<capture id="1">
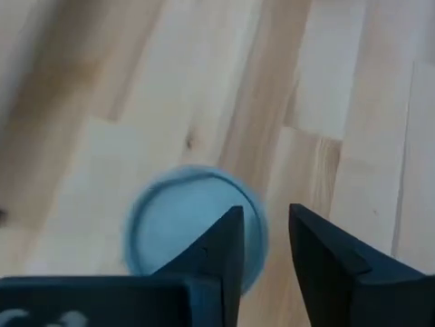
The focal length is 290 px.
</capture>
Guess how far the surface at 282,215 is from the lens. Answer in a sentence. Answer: The surface at 282,215 is at a depth of 18.5 centimeters.
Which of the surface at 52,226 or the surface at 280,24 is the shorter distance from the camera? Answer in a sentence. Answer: Between the surface at 52,226 and the surface at 280,24, the one closer to the camera is the surface at 52,226.
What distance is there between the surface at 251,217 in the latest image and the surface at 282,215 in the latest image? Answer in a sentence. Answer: A straight line from the surface at 251,217 in the latest image to the surface at 282,215 in the latest image would be 2.0 centimeters long.
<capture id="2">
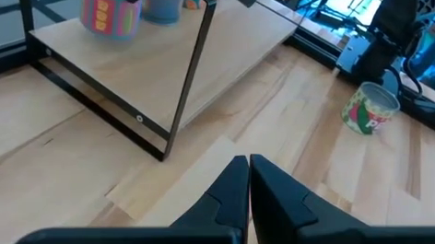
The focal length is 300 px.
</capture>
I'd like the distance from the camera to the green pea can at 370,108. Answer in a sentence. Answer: Measured from the camera, the green pea can at 370,108 is 44.1 centimeters away.
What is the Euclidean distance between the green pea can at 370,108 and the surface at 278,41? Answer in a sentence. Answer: In the real scene, the green pea can at 370,108 and the surface at 278,41 are separated by 18.3 centimeters, point to point.
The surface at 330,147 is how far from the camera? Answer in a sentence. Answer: The camera is separated from the surface at 330,147 by 41.8 centimeters.
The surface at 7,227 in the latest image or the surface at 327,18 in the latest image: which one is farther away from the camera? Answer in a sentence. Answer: Looking at the surface at 7,227 in the latest image and the surface at 327,18 in the latest image, the one further back is the surface at 327,18 in the latest image.
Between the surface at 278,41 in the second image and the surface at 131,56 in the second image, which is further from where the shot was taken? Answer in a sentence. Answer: Comparing the surface at 278,41 in the second image and the surface at 131,56 in the second image, the more distant object is the surface at 278,41 in the second image.
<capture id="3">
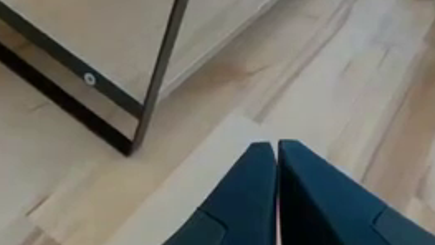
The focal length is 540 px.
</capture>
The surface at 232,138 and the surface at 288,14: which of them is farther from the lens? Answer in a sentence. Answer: Ranking the surface at 232,138 and the surface at 288,14 by depth, the farther comes out as the surface at 288,14.
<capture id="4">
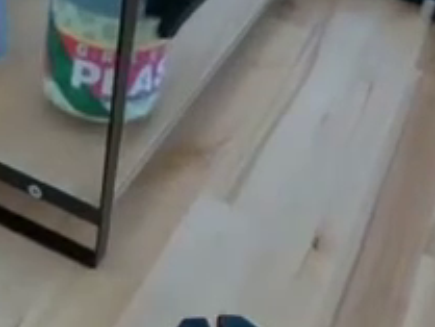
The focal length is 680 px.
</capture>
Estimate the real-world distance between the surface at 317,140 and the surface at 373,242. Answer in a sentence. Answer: In the real scene, the surface at 317,140 and the surface at 373,242 are separated by 9.0 centimeters, point to point.
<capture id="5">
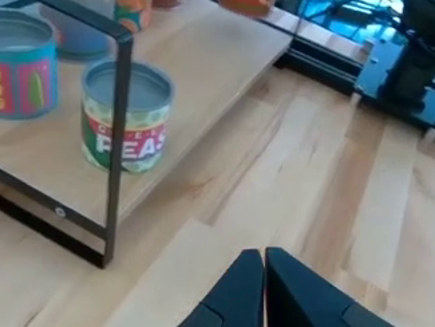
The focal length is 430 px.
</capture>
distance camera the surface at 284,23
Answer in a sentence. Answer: The depth of the surface at 284,23 is 69.6 centimeters.
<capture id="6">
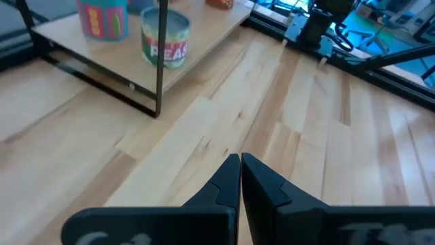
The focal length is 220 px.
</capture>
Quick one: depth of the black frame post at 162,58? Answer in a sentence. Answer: In camera coordinates, the black frame post at 162,58 has a depth of 23.6 centimeters.
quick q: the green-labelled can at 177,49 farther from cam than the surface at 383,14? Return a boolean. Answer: False
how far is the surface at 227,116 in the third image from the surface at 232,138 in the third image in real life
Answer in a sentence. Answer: In the real scene, the surface at 232,138 in the third image and the surface at 227,116 in the third image are separated by 1.8 centimeters, point to point.
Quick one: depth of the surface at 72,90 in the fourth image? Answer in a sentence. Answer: The camera is separated from the surface at 72,90 in the fourth image by 33.9 centimeters.
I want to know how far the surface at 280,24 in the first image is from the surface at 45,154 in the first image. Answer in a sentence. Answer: The surface at 280,24 in the first image and the surface at 45,154 in the first image sit about 19.1 centimeters from each other.
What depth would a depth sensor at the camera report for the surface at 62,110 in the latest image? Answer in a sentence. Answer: Seen from the camera, the surface at 62,110 in the latest image lies at a depth of 27.6 centimeters.
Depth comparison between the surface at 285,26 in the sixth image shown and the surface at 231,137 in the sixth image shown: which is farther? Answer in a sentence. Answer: Between the surface at 231,137 in the sixth image shown and the surface at 285,26 in the sixth image shown, the one that lies farther from the camera is the surface at 285,26 in the sixth image shown.
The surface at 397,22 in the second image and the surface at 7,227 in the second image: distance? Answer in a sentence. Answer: The actual distance between the surface at 397,22 in the second image and the surface at 7,227 in the second image is close to 58.2 centimeters.
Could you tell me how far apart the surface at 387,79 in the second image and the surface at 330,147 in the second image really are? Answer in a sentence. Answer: Taking depth into account, the surface at 387,79 in the second image and the surface at 330,147 in the second image are 26.6 centimeters apart.
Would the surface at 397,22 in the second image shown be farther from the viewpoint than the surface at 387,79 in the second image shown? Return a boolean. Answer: False
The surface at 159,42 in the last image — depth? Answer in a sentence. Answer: The estimated depth of the surface at 159,42 in the last image from the camera is 21.9 centimeters.
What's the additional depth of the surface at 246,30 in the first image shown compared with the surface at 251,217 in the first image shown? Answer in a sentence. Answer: Taking the surface at 251,217 in the first image shown as the reference, the surface at 246,30 in the first image shown is farther away by 3.7 centimeters.
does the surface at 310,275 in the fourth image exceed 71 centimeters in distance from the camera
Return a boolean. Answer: False
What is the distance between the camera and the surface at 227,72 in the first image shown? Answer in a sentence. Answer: The depth at the surface at 227,72 in the first image shown is 21.3 centimeters.
